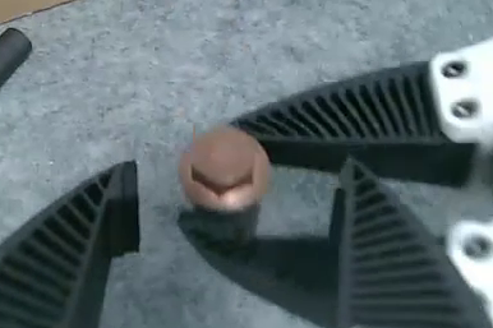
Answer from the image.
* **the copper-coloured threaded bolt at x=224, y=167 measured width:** 2.0 cm
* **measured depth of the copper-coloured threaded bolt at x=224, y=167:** 12.4 cm
